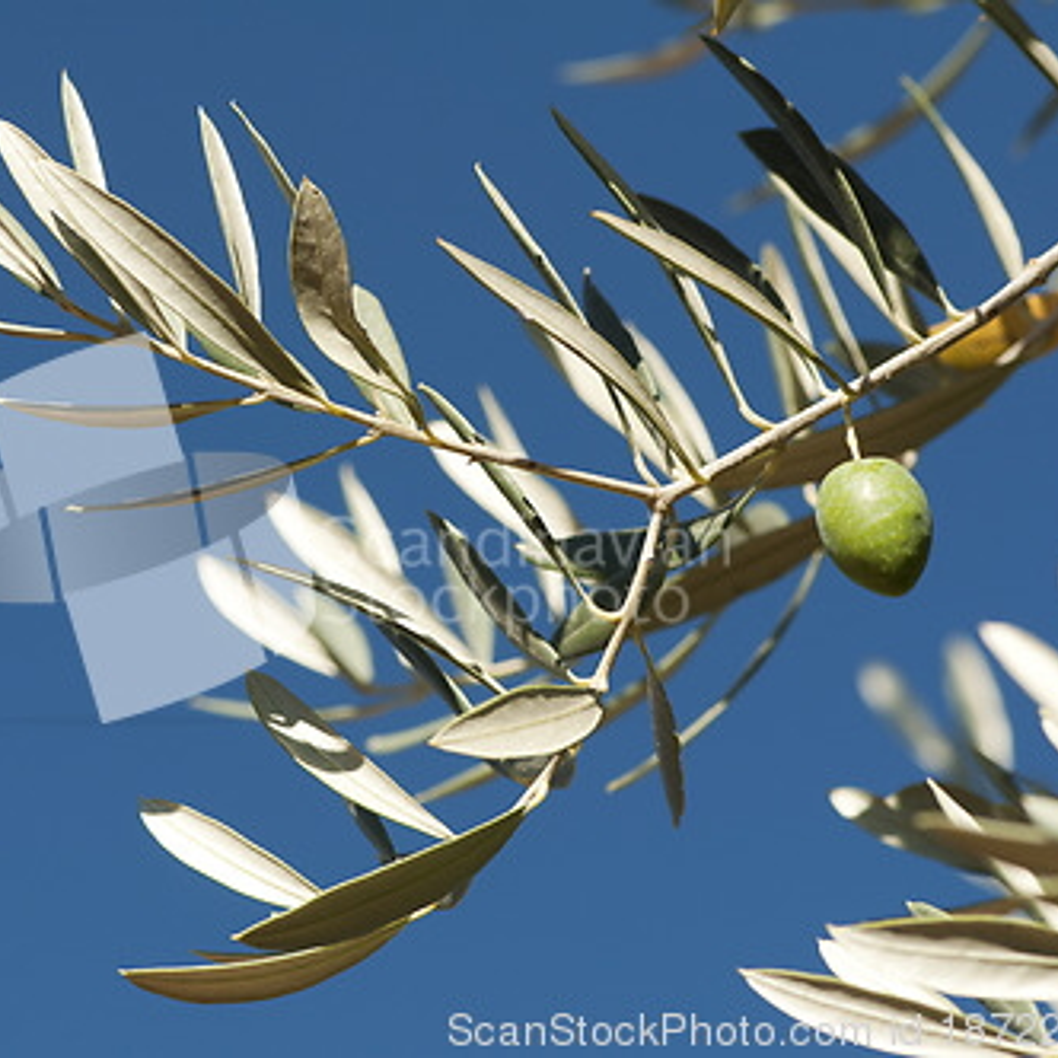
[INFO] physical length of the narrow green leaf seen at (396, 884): 2 in
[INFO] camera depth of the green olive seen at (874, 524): 16 in
